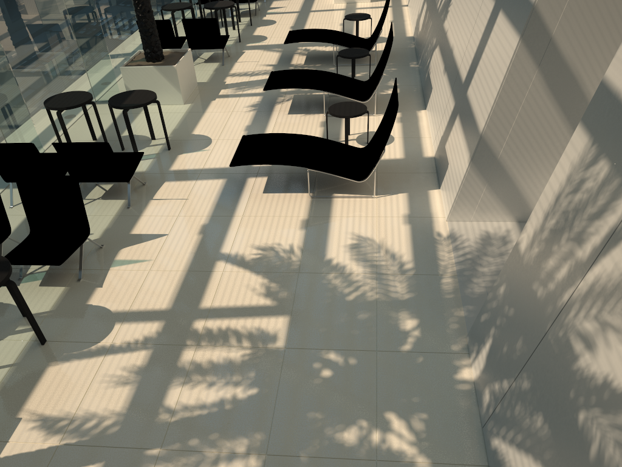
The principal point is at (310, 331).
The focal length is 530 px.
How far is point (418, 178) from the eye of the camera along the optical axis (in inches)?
276

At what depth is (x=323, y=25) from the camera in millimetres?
12891

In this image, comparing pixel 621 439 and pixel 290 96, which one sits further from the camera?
pixel 290 96

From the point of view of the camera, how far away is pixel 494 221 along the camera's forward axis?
614 centimetres

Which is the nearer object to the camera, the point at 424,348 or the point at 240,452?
the point at 240,452

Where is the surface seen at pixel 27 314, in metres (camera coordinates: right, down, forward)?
(-2.53, -0.16, 4.73)

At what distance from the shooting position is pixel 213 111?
359 inches

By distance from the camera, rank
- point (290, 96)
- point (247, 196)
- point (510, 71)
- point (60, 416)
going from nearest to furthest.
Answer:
point (60, 416)
point (510, 71)
point (247, 196)
point (290, 96)

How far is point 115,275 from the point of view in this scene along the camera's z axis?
5.74m

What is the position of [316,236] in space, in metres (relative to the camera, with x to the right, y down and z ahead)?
(0.07, -1.10, 6.10)

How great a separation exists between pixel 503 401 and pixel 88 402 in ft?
10.8

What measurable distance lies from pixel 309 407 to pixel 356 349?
2.53ft

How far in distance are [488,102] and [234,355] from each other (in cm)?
364

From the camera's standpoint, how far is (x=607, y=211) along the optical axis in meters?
2.91

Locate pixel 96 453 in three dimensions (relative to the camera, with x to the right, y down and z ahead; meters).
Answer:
(-1.64, 0.93, 4.05)

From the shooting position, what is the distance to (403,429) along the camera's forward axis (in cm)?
408

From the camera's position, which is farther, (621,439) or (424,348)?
(424,348)

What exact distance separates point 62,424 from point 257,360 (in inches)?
65.5

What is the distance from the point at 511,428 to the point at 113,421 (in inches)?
119

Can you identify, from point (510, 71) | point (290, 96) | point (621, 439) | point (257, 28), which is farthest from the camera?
point (257, 28)

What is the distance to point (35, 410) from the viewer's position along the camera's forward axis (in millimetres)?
4398

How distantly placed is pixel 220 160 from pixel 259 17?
328 inches

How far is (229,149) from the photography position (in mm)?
7966
